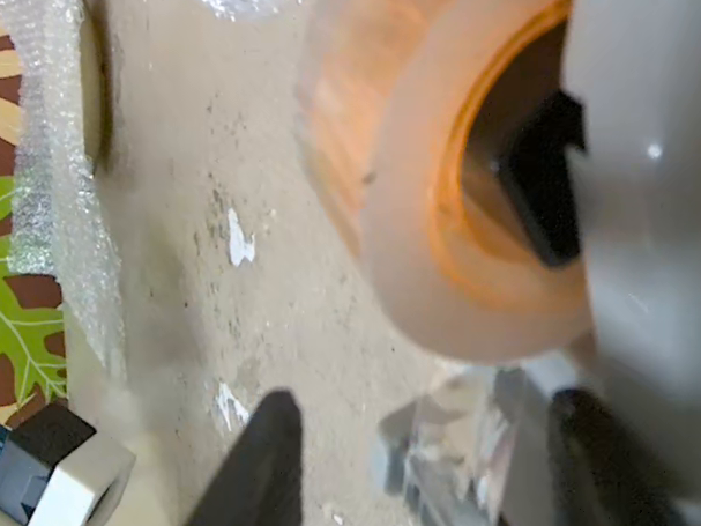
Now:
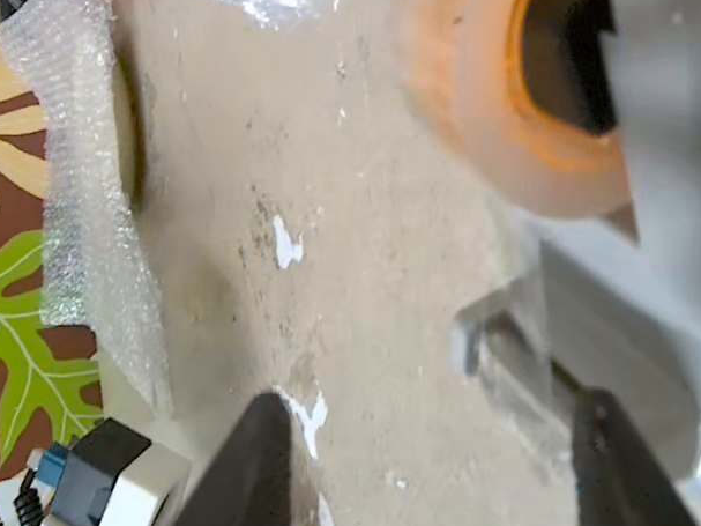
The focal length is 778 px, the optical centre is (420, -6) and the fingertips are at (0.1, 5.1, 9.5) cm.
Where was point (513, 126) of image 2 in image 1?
[435, 267]
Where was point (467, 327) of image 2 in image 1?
[393, 439]
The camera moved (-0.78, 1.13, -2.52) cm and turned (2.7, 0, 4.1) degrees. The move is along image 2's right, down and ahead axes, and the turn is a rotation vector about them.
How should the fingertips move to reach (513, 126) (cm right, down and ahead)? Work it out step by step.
In image 1: (435, 267)
Lens distortion: small
Corrected for the turn = (435, 267) rotated by (-2.7, 0, -4.1) degrees = (456, 307)
Parallax in y = 307 - 126 = 181 px
Pixels from centre = 307 - (-6) = 313 px
Depth = (focal length * move down - pixels from centre * move ahead) / parallax = (778 * 1.13 - 313 * (-2.52)) / 181 = (879.14 - (-788.76)) / 181 = 1667.9 / 181 = 9.2 cm
Right of the camera = (x - centre x) * depth / focal length = (513 - 420) * 9.2 / 778 = 1.1 cm
Down from the camera = (y - centre y) * depth / focal length = (126 - (-6)) * 9.2 / 778 = 1.6 cm
Offset = (right, down, depth) - fingertips = (1.1, 1.6, 9.2) - (0.1, 5.1, 9.5) = (1.0, -3.5, -0.3) cm
Is that point where the fingertips would close? no
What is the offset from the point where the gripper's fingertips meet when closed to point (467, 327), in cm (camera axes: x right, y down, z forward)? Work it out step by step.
In image 1: (393, 439)
Lens distortion: small
Corrected for the turn = (393, 439) rotated by (-2.7, 0, -4.1) degrees = (426, 490)
Parallax in y = 490 - 327 = 163 px
Pixels from centre = 490 - (-6) = 496 px
Depth = (focal length * move down - pixels from centre * move ahead) / parallax = (778 * 1.13 - 496 * (-2.52)) / 163 = (879.14 - (-1249.92)) / 163 = 2129.06 / 163 = 13.1 cm
Right of the camera: about 0.8 cm
Down from the camera: about 5.2 cm
Offset = (right, down, depth) - fingertips = (0.8, 5.2, 13.1) - (0.1, 5.1, 9.5) = (0.7, 0.1, 3.6) cm
Is that point where the fingertips would close? no
